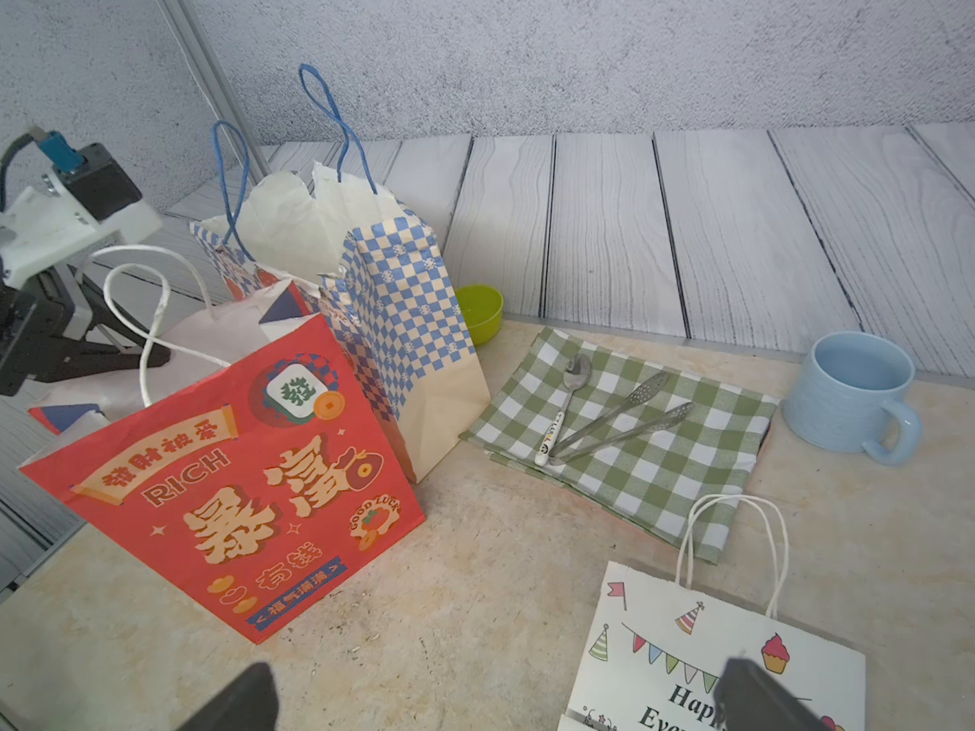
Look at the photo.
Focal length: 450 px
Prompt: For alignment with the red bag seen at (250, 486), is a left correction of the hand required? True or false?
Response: true

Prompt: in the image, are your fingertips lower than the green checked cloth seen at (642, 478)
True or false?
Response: true

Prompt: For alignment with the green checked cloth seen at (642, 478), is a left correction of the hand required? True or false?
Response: false

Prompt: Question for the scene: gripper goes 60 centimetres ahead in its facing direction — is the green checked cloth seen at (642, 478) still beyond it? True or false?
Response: false

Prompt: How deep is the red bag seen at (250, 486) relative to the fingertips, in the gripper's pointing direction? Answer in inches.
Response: 9.1 inches

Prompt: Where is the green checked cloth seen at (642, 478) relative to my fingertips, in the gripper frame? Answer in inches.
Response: 5.8 inches right, 7.4 inches down, 13.6 inches forward

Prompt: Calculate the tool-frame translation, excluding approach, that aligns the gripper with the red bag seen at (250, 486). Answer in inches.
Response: 8.0 inches left, 4.7 inches down

